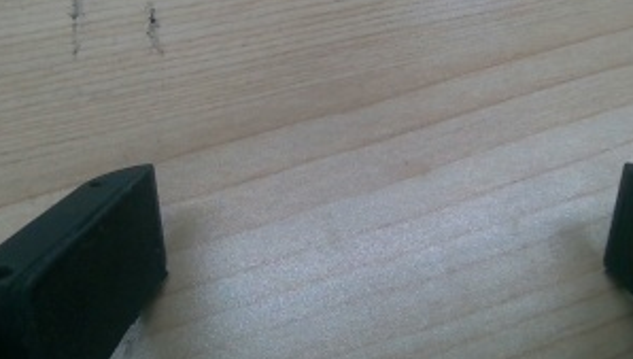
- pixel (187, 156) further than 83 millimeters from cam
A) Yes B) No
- A
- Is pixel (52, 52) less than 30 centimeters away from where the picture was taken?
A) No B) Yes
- B
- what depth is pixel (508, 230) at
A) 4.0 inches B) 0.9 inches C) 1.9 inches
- A
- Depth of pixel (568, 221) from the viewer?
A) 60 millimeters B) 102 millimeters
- B
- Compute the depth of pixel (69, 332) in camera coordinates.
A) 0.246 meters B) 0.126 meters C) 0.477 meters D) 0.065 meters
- D
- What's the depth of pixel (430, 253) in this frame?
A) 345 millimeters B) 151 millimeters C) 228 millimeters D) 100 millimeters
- D
